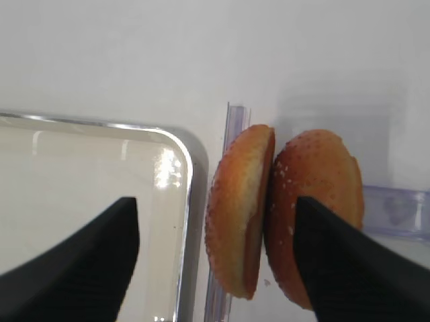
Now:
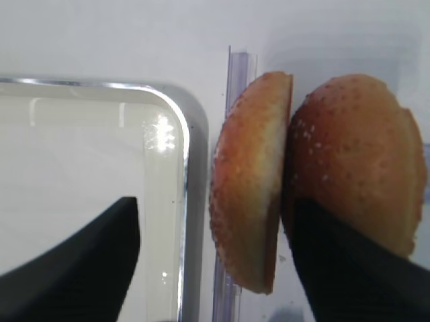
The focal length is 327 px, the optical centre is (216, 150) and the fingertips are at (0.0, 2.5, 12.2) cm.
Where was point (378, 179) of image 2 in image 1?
[329, 207]
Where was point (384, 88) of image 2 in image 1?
[339, 141]
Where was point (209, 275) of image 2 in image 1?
[202, 294]
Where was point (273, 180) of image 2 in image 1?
[252, 203]
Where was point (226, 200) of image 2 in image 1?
[217, 217]
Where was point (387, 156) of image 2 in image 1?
[335, 190]
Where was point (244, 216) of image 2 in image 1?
[230, 229]
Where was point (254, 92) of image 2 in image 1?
[243, 139]
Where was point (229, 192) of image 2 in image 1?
[220, 212]
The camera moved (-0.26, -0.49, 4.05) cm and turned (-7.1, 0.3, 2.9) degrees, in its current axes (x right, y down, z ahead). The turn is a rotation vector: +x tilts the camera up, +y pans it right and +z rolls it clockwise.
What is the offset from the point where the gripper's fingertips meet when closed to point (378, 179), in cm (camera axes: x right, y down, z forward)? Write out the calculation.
In image 1: (329, 207)
Lens distortion: small
Without the rotation = (329, 207) rotated by (7.1, -0.3, -2.9) degrees = (327, 160)
Parallax in x = 327 - 378 = -51 px
Pixels from centre = 327 - 216 = 111 px
Depth = (focal length × move right - pixels from centre × move ahead) / parallax = (327 × (-0.26) - 111 × 4.05) / (-51) = (-85.02 - 449.55) / (-51) = -534.57 / (-51) = 10.5 cm
Right of the camera = (x - centre x) × depth / focal length = (378 - 216) × 10.5 / 327 = 5.2 cm
Down from the camera = (y - centre y) × depth / focal length = (179 - 150) × 10.5 / 327 = 0.9 cm
From the fingertips = (right, down, depth) - fingertips = (5.2, 0.9, 10.5) - (0.0, 2.5, 12.2) = (5.2, -1.6, -1.7) cm
Would the fingertips close on that exact spot? no
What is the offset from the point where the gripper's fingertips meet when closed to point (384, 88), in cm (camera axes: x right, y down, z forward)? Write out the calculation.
In image 1: (339, 141)
Lens distortion: small
Without the rotation = (339, 141) rotated by (7.1, -0.3, -2.9) degrees = (337, 94)
Parallax in x = 337 - 384 = -47 px
Pixels from centre = 337 - 216 = 121 px
Depth = (focal length × move right - pixels from centre × move ahead) / parallax = (327 × (-0.26) - 121 × 4.05) / (-47) = (-85.02 - 490.05) / (-47) = -575.07 / (-47) = 12.2 cm
Right of the camera = (x - centre x) × depth / focal length = (384 - 216) × 12.2 / 327 = 6.3 cm
Down from the camera = (y - centre y) × depth / focal length = (88 - 150) × 12.2 / 327 = -2.3 cm
From the fingertips = (right, down, depth) - fingertips = (6.3, -2.3, 12.2) - (0.0, 2.5, 12.2) = (6.3, -4.8, 0.0) cm
Would the fingertips close on that exact spot? no
